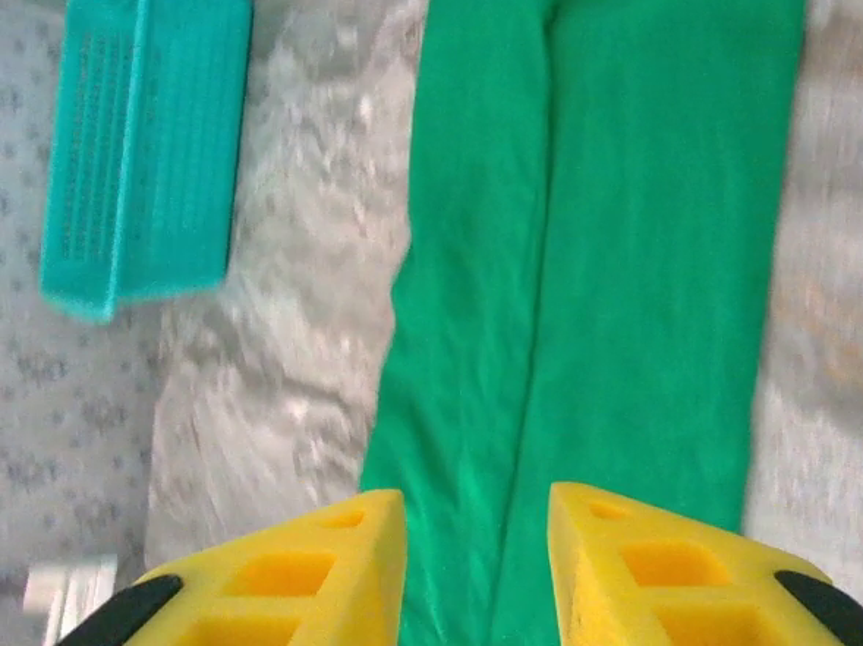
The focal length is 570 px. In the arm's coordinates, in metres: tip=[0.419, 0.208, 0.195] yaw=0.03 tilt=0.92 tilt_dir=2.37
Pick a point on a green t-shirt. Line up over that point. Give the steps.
Green t-shirt: pixel (616, 238)
Where the gripper would land: (777, 436)
Error right in the image: about -0.058 m
Error up in the image: about 0.089 m
Image right, in the arm's axes = (cos(yaw), sin(yaw)) = (cos(0.03), sin(0.03)) = (1.000, 0.030)
Image up, in the arm's axes = (-sin(yaw), cos(yaw)) = (-0.030, 1.000)
Move = error right * image right + error up * image up = -0.058 * (1.000, 0.030) + 0.089 * (-0.030, 1.000) = (-0.061, 0.087) m
Target = tip + move = (0.419, 0.208) + (-0.061, 0.087) = (0.358, 0.295) m
Length of the move = sqrt((-0.061)^2 + 0.087^2) = 0.106 m
Lined up before the move (within 0.02 m)? 0.106 >= 0.02, so no
